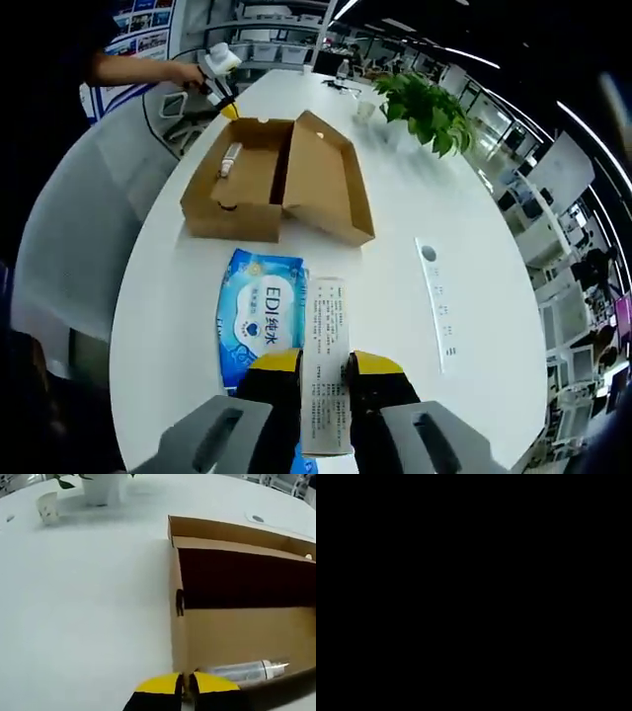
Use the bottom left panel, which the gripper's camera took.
Q: Which one's further back, the surface at (267, 547) or the bottle near (248, 670)? Answer in a sentence.
A: Between the surface at (267, 547) and the bottle near (248, 670), the one lying at greater depth is the surface at (267, 547).
Q: What is the distance between the camera and the surface at (72, 591)? Answer in a sentence.
A: In camera coordinates, the surface at (72, 591) has a depth of 27.2 cm.
Q: From this vantage point, how far off is the surface at (181, 622)? Answer in a sentence.
A: The camera is separated from the surface at (181, 622) by 14.0 cm.
Q: Tell me the distance from the viewpoint to the surface at (111, 691). Answer in a sentence.
A: The camera is separated from the surface at (111, 691) by 18.2 cm.
